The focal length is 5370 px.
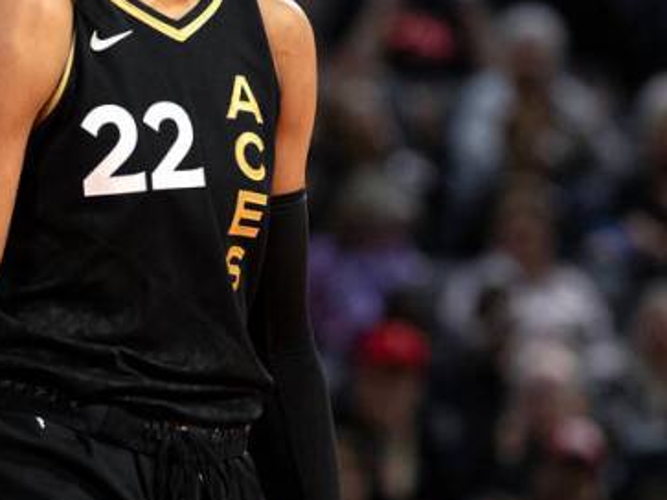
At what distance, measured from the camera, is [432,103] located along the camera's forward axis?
75.9ft

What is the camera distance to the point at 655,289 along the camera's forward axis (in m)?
21.5

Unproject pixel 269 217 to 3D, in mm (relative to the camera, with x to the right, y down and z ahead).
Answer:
(-95, -47, 7904)

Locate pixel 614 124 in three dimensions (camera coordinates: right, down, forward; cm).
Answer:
(128, -57, 2447)

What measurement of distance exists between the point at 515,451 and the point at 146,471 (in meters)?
12.9

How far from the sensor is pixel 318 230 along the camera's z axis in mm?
21610

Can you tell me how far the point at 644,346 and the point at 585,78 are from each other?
3.76 meters

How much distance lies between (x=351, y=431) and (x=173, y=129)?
12586 mm

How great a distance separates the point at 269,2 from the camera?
7.89m

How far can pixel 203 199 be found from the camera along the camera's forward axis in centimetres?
740

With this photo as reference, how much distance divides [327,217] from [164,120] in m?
14.2

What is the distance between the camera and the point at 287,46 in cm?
787

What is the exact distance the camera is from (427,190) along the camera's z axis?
22716 mm

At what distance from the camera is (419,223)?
22548 mm

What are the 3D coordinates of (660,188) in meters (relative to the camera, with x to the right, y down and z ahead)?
(1.39, -0.26, 22.79)

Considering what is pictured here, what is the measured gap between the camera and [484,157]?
2279cm
